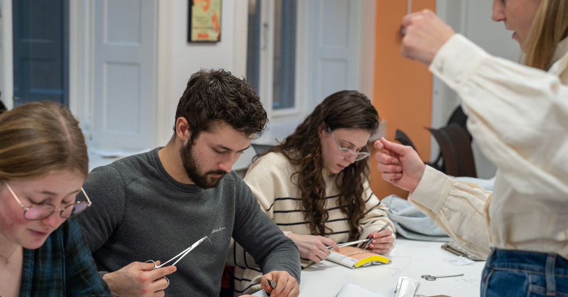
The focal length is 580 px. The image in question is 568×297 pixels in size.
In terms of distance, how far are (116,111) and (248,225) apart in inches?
67.9

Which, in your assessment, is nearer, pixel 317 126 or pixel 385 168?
pixel 385 168

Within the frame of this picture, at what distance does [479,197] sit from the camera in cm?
128

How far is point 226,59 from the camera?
372 cm

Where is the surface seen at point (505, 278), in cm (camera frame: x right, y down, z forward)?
(38, 23, 100)

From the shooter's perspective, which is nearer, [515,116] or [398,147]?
[515,116]

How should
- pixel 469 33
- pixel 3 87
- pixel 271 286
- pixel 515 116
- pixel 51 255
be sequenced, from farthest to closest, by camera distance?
1. pixel 469 33
2. pixel 3 87
3. pixel 271 286
4. pixel 51 255
5. pixel 515 116

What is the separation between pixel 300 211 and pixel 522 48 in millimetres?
1478

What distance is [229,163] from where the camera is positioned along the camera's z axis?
1.79m

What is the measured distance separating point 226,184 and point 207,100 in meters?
0.37

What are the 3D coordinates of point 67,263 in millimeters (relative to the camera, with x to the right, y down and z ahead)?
(-501, 266, 1352)

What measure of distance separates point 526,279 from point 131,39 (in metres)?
2.83

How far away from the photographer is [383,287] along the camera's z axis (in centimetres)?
193

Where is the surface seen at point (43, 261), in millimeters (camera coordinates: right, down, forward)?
(-536, 252, 1298)

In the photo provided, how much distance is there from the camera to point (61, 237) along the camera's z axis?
4.38 ft

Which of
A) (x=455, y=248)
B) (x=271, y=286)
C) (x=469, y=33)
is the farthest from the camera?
(x=469, y=33)

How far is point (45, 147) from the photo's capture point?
112 centimetres

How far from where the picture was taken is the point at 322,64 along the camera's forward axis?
5.22 meters

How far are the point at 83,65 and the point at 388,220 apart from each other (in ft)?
6.74

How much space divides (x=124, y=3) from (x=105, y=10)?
5.3 inches

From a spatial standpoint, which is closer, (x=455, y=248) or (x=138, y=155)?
(x=138, y=155)

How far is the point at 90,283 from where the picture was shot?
1379 mm

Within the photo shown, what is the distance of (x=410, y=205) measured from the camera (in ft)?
9.08
